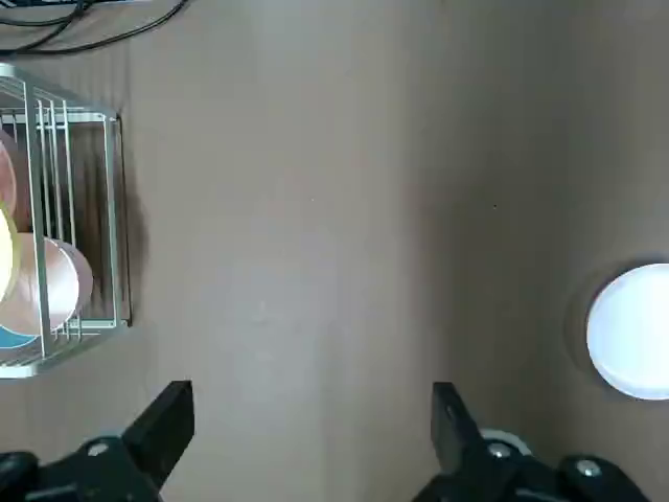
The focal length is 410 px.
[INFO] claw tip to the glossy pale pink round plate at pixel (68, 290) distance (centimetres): 43
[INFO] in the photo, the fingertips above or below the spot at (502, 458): above
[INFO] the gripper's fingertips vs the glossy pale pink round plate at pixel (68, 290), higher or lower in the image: lower
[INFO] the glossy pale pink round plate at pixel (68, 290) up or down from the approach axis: down
